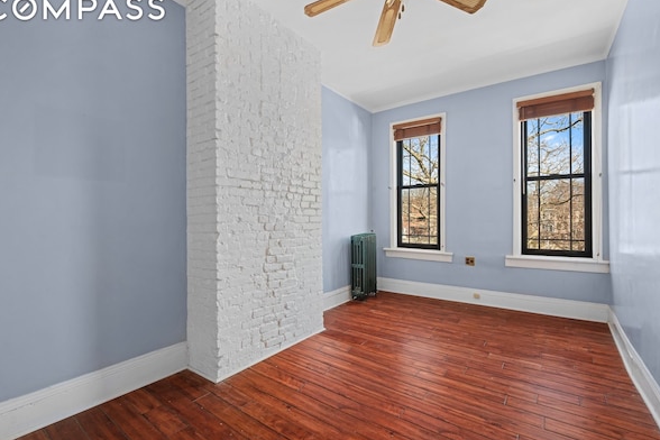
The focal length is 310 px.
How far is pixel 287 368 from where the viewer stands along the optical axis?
2367 mm

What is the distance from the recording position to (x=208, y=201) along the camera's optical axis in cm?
222

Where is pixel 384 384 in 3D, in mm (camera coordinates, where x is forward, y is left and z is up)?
(2133, -365, -1110)

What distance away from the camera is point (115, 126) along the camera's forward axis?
199 centimetres

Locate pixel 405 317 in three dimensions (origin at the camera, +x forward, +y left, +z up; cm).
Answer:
(352, -84, -108)

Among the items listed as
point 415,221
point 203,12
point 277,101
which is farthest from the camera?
point 415,221

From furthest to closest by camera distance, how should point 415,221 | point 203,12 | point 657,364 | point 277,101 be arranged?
point 415,221, point 277,101, point 203,12, point 657,364

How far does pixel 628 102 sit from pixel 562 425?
2.37 meters

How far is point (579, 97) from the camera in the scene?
3.40 metres

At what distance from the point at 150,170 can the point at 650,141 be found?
10.7ft

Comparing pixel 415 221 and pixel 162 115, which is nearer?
pixel 162 115

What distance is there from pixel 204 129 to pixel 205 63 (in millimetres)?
483

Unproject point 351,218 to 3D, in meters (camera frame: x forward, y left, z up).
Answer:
(4.34, -0.30, 0.03)

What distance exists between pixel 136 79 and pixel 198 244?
4.01ft

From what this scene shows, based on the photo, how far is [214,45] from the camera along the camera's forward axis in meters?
2.17

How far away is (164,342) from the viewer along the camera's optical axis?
224cm

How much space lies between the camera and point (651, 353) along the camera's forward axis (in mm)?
1946

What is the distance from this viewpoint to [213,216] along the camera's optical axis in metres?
2.19

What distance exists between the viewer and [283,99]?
2742mm

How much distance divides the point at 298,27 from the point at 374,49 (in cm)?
83

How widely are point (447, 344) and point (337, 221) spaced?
6.23 feet

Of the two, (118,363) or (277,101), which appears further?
(277,101)

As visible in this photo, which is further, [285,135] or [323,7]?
[285,135]
